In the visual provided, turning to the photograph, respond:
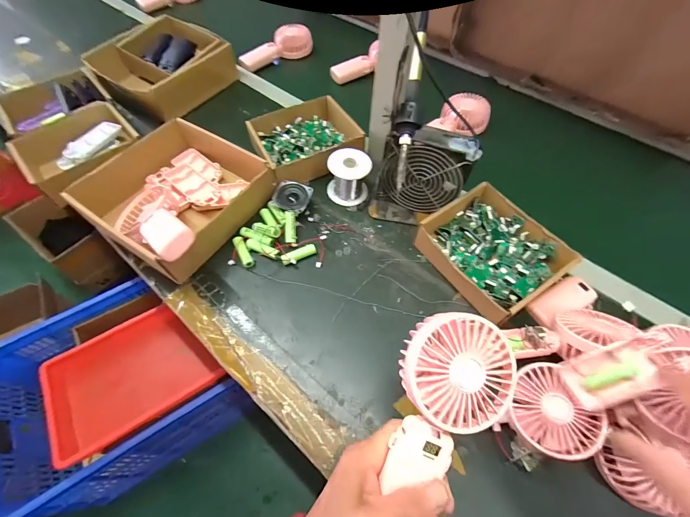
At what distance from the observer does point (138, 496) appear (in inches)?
33.34

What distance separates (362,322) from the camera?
417 mm

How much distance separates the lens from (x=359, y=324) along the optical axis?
1.362 feet

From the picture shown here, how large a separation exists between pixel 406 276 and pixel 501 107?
1.800 feet

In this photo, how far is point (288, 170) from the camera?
498mm

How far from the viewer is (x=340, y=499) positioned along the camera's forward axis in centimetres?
22.9

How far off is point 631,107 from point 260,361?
0.76 meters

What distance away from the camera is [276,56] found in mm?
743

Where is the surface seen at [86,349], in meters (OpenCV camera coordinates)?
(-0.602, 0.211, 0.746)

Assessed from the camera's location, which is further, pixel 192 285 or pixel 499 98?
pixel 499 98

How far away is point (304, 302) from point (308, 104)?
1.220ft

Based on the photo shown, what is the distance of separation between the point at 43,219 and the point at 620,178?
5.421ft

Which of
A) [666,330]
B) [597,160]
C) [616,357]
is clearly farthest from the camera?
[597,160]

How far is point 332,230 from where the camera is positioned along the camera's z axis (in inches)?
19.32

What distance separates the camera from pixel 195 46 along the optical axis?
65.6 centimetres

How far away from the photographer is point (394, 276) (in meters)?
0.45

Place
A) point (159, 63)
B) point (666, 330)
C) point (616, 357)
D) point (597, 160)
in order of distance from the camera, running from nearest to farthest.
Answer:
point (616, 357), point (666, 330), point (159, 63), point (597, 160)

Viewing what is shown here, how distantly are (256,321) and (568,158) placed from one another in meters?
0.77

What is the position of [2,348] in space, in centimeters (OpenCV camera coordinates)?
(-82.2, 21.5, 76.9)

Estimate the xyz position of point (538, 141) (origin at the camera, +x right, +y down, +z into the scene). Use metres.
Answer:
(0.450, -0.273, 0.746)

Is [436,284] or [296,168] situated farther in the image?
[296,168]

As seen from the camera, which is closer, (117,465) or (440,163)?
(440,163)

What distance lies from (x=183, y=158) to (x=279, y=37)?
41.4 centimetres
